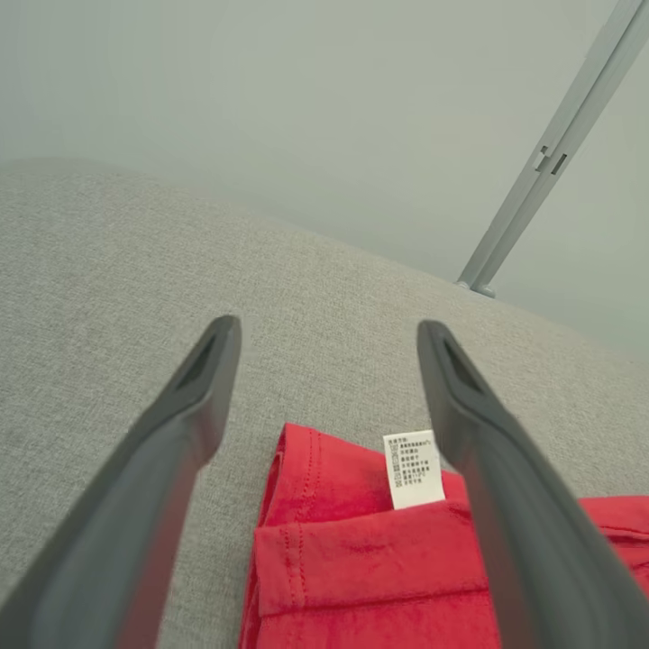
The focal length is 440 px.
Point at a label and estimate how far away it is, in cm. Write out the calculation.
Position in the image: (412, 469)
Edges: (409, 431), (419, 505)
Apparent span = √((419 - 409)² + (505 - 431)²) = 75 px
Actual span ≈ 3.2 cm
Depth = focal length · actual span / apparent span = 440 · 3.2 / 75 = 18.8 cm
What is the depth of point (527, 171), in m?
0.688
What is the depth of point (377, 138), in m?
0.674
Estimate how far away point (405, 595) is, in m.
0.171
